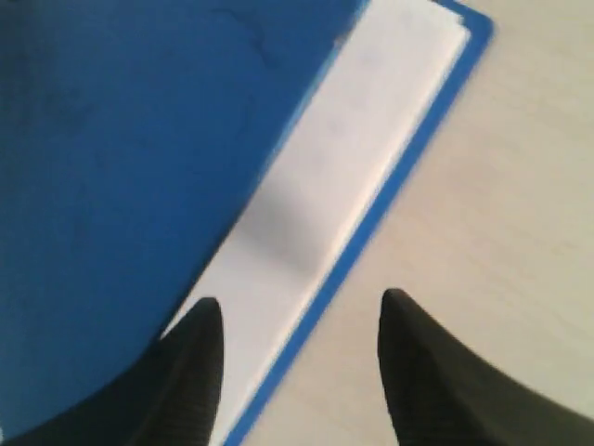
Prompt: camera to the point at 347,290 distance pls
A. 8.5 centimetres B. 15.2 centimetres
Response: B

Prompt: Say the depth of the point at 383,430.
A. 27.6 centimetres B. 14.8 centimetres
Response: B

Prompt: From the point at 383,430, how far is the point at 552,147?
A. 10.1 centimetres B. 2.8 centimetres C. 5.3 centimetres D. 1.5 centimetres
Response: A

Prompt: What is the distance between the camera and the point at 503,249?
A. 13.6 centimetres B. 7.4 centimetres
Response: A

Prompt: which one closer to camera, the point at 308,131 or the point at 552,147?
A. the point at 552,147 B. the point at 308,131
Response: A

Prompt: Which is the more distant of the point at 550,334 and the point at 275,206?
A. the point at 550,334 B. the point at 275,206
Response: B

